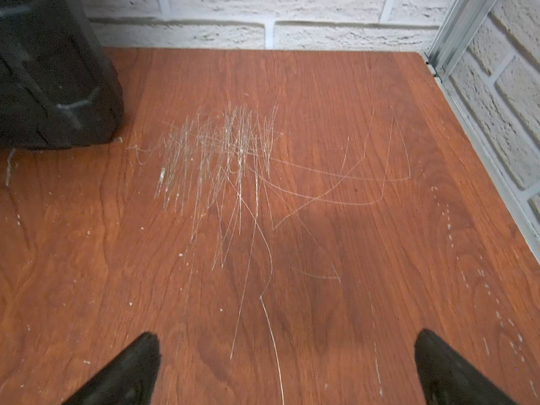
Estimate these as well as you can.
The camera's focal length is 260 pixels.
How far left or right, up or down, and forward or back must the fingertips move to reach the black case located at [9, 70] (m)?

left by 0.189, up by 0.081 and forward by 0.128

